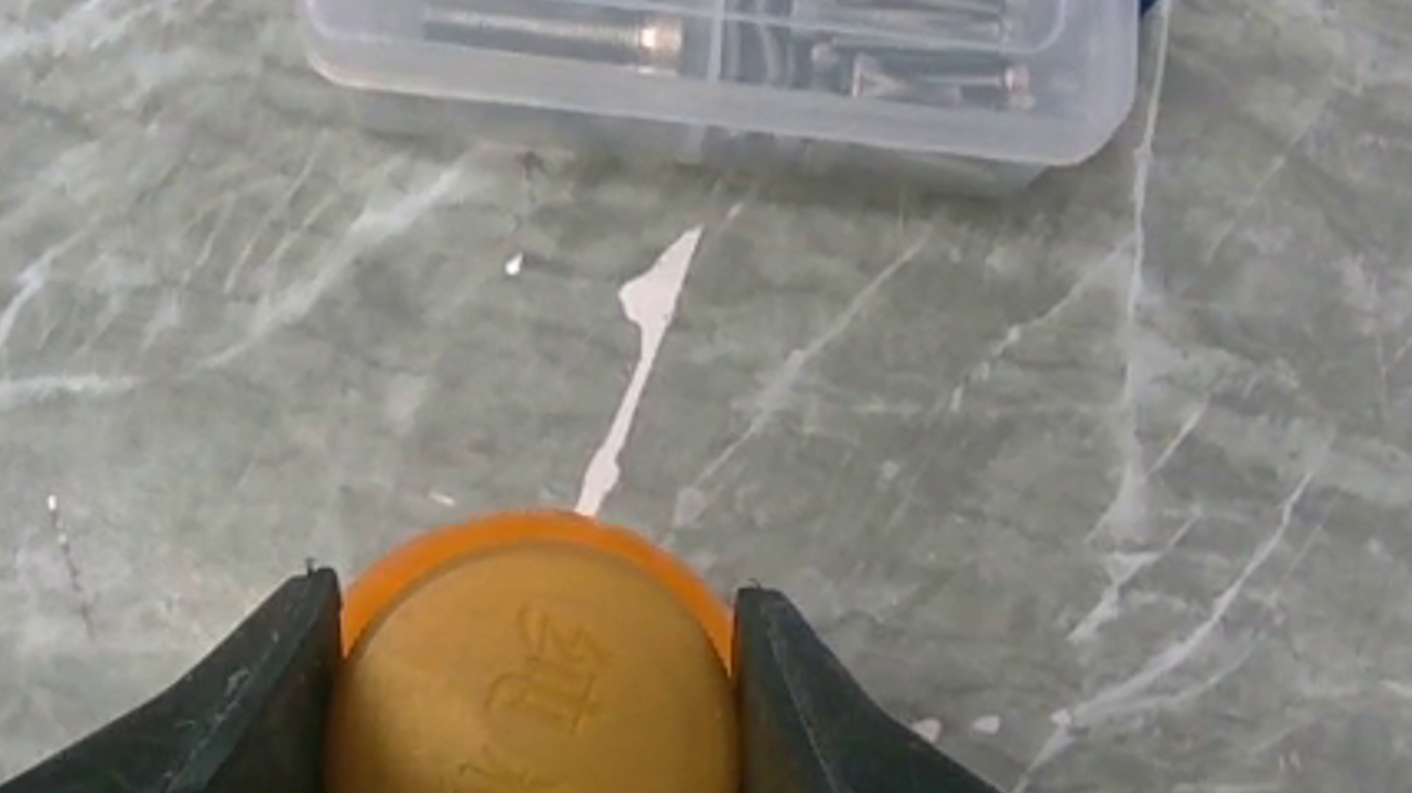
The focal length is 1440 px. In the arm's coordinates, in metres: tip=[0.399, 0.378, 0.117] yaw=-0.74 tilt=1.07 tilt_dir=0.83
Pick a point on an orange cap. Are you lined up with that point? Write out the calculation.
Orange cap: at (537, 708)
Going straight down, the gripper lands at: (542, 619)
Offset right in the picture ≈ 0.000 m
Offset up in the picture ≈ -0.010 m
Picture right, in the arm's axes = (cos(yaw), sin(yaw)) = (cos(-0.74), sin(-0.74)) = (0.738, -0.674)
Picture up, in the arm's axes = (-sin(yaw), cos(yaw)) = (0.674, 0.738)
Move = offset right × picture right + offset up × picture up = 0.000 × (0.738, -0.674) + (-0.010) × (0.674, 0.738) = (-0.007, -0.007) m
Target = tip + move = (0.399, 0.378) + (-0.007, -0.007) = (0.392, 0.371) m
Length of the move = √((-0.007)² + (-0.007)²) = 0.010 m
Lined up (within 0.02 m)? 0.010 < 0.02, so yes
